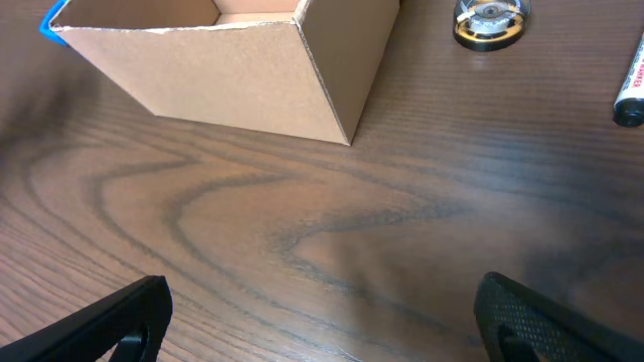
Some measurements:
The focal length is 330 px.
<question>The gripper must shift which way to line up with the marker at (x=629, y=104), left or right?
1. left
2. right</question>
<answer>2</answer>
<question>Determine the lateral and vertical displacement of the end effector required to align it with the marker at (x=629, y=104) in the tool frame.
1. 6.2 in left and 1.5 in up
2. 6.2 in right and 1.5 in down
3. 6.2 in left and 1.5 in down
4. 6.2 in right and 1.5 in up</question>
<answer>4</answer>
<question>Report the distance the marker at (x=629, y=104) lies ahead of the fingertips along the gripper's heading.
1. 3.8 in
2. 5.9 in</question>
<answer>1</answer>
